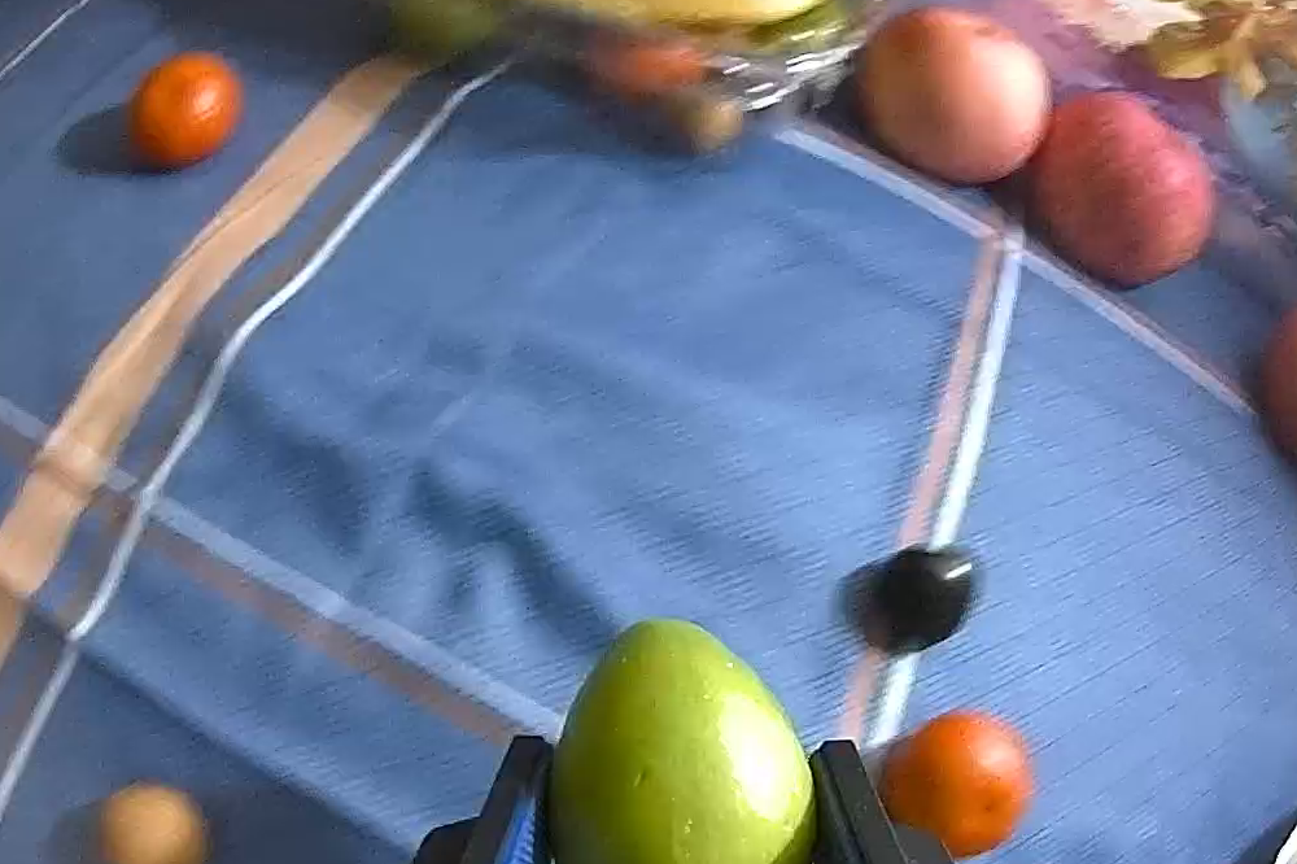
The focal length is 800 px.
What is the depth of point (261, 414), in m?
0.189
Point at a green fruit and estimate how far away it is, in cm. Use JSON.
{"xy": [680, 811], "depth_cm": 9.5}
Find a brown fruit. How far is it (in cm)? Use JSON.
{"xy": [151, 840], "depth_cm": 13.5}
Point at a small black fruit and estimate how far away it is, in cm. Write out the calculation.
Pixel: (913, 593)
Opposite edges: (858, 603), (975, 597)
Size in the image = √((975 − 858)² + (603 − 597)²) = 117 px
Real size ≈ 3.1 cm
Depth = focal length × real size ÷ size in the image = 800 × 3.1 ÷ 117 = 21.2 cm
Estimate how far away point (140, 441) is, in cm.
18.0
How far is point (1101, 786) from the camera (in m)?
0.201
